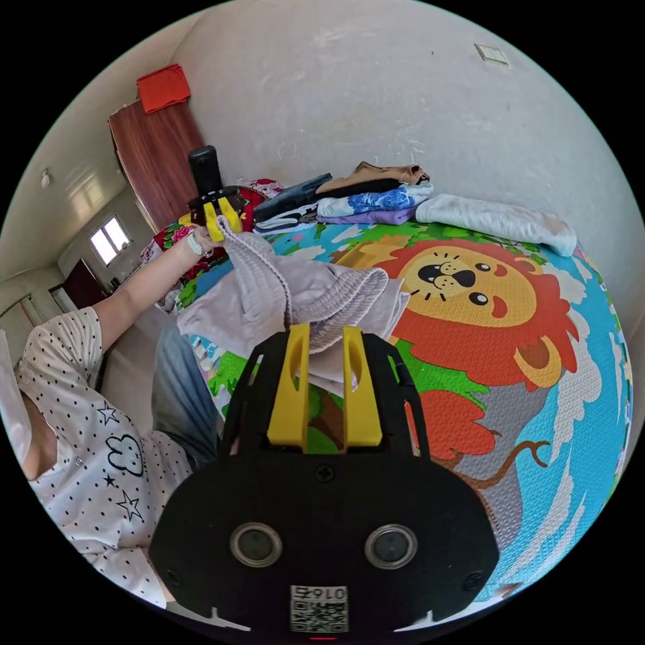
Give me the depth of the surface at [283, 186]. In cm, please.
Around 126.8 centimetres.

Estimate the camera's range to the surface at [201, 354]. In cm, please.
Around 48.0 centimetres.

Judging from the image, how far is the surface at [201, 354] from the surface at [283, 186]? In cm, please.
Around 146.6 centimetres.

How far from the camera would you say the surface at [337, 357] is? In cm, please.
Around 29.0 centimetres.

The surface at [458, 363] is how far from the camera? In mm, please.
Around 236 millimetres.

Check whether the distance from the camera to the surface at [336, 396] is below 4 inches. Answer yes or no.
No.

